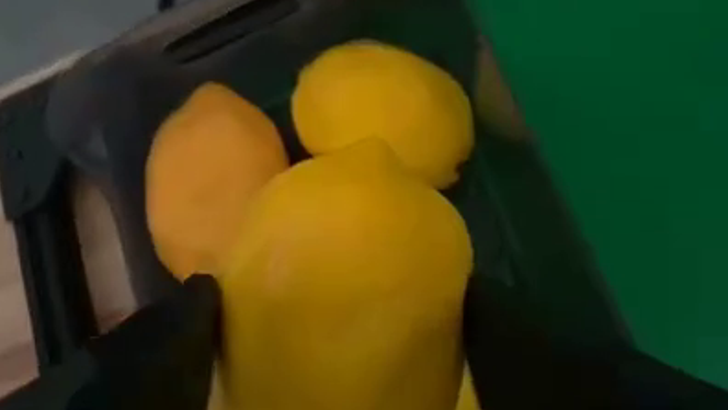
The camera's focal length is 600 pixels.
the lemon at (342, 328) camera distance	96 millimeters.
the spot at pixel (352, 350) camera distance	96 millimeters.
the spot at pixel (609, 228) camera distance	238 millimeters.
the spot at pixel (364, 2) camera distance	198 millimeters.
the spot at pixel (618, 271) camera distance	235 millimeters.
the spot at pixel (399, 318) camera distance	97 millimeters.
